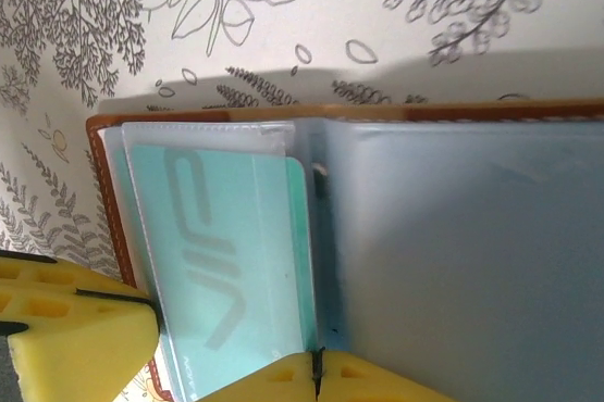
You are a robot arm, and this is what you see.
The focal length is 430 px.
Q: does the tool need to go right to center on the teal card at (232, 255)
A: No.
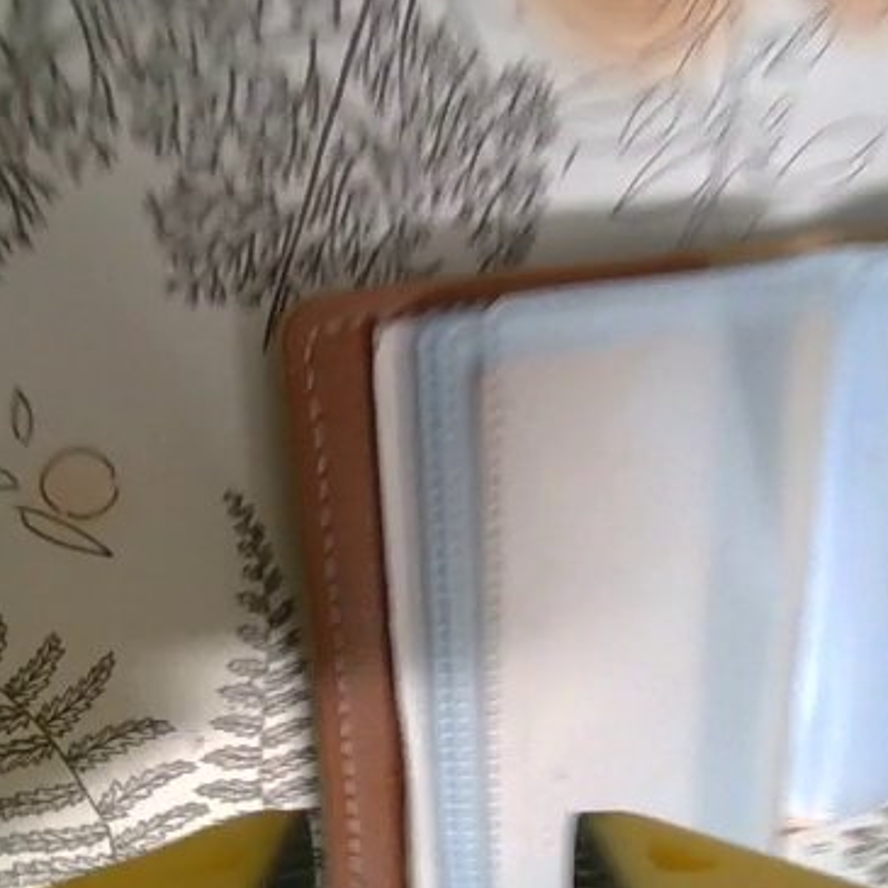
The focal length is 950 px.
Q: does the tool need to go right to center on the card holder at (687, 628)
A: Yes.
